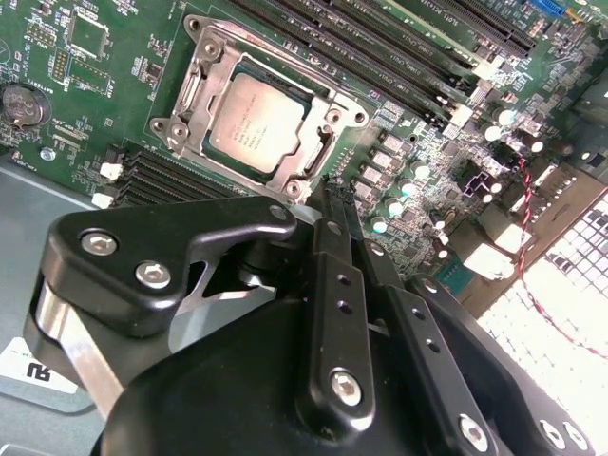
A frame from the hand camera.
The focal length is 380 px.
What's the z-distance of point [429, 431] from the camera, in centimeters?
6.6 centimeters.
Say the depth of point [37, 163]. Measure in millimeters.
It's 219 millimeters away.
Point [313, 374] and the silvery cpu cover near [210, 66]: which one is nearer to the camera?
Point [313, 374] is in front.
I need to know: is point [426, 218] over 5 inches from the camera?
Yes
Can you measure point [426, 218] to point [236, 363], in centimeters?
About 18.9 centimeters, straight-line.
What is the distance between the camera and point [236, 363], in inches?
Around 2.6 inches.
